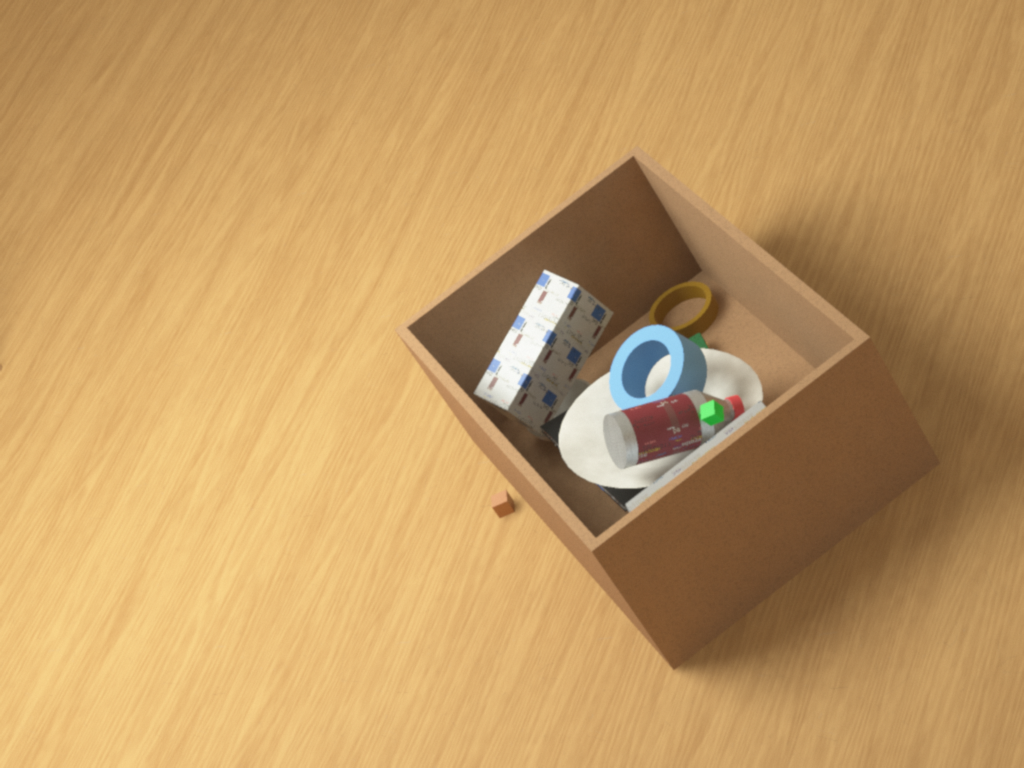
Using depth, how far is the cube at (712,413) from the box at (543,352)? Looks like 0.35 meters.
How far is the point at (190,198) from me, looking through this camera? That's 4.51 meters.
Could you figure out which of the point at (421,378) and the cube at (712,413) is farther away? I'd go with the point at (421,378).
Length of the straight line joining the point at (612,487) and the block at (502,504)? About 0.19 meters apart.
distance camera the point at (333,236) The camera is 4.23 meters from the point at (333,236).
